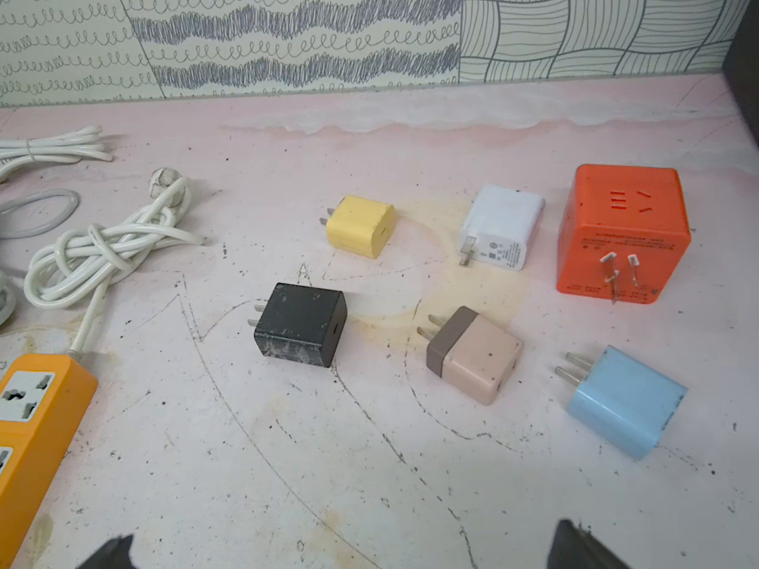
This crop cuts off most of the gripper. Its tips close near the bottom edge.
Operator: How much farther forward along the gripper's axis is the pale blue cube adapter seen at x=625, y=400 than the fingertips?
Robot: 12.4 cm
Operator: Relative to the gripper, how far over to the left or right is the pale blue cube adapter seen at x=625, y=400?
Robot: right by 14.9 cm
